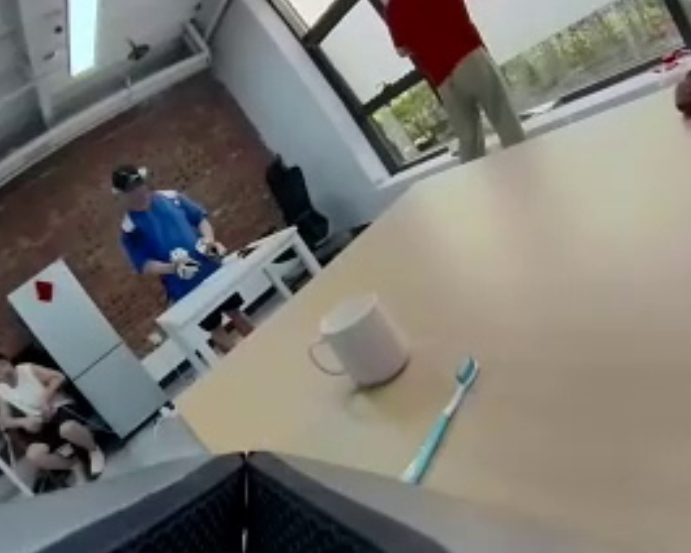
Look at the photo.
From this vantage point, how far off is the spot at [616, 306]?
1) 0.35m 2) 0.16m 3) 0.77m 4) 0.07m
1
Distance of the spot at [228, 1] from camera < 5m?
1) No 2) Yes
2
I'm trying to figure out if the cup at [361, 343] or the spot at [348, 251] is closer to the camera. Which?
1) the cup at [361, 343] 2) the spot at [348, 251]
1
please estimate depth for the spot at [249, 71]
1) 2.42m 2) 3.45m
2
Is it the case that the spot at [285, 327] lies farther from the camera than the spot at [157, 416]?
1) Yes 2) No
2
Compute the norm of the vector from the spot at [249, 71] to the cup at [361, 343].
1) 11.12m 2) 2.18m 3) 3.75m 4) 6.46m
3
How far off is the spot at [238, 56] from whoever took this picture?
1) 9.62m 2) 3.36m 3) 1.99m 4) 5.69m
2
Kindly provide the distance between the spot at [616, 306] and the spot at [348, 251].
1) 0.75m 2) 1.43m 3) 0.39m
1
